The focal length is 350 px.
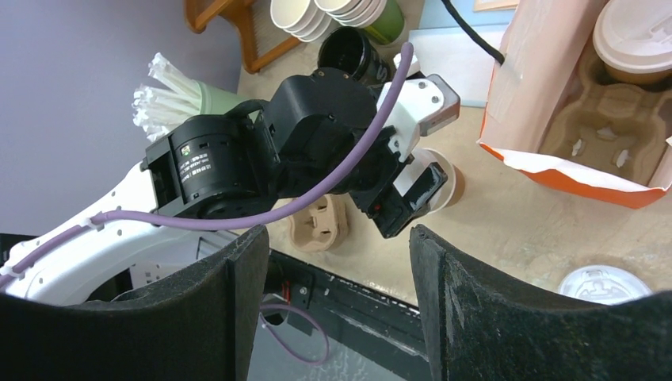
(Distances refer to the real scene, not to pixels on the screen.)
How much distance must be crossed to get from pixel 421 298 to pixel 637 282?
0.394 m

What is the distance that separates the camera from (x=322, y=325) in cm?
64.1

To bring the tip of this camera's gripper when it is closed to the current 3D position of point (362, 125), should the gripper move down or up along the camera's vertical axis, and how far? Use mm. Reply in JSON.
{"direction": "up", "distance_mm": 65}

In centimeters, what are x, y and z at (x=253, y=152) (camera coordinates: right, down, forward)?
(-6.7, -3.3, 26.2)

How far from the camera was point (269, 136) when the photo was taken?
0.835 feet

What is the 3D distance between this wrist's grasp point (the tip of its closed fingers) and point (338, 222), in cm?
42.3

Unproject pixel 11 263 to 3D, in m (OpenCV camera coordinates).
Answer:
(-0.286, 0.058, 0.294)

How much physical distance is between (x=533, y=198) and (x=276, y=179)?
1.188 feet

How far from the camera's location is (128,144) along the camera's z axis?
2.326 ft

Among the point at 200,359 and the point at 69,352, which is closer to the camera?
the point at 69,352

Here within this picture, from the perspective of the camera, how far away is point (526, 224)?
458 millimetres

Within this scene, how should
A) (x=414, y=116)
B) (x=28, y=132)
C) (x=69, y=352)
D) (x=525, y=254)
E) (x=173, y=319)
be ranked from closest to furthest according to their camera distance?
(x=69, y=352)
(x=173, y=319)
(x=414, y=116)
(x=525, y=254)
(x=28, y=132)

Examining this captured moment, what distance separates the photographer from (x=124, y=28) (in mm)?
666

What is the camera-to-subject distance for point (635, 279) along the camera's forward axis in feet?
1.247

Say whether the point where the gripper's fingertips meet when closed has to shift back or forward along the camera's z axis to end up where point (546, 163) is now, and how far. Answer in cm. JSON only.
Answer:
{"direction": "forward", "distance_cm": 7.5}

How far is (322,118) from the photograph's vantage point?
0.756 feet

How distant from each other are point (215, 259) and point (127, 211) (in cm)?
19.3

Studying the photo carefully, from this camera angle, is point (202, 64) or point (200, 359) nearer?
point (200, 359)

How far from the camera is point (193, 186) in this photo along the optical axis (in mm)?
237

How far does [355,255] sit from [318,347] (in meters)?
0.193

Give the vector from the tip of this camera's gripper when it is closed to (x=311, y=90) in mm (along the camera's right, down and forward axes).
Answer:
(-19, -86, 81)

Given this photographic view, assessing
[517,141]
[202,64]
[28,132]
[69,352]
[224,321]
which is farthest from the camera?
[202,64]

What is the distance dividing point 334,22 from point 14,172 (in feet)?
1.948

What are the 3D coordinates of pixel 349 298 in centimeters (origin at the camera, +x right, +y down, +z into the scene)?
(1.3, 18.1, 61.3)

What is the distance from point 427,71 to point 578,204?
28.3cm

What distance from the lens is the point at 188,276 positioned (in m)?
0.090
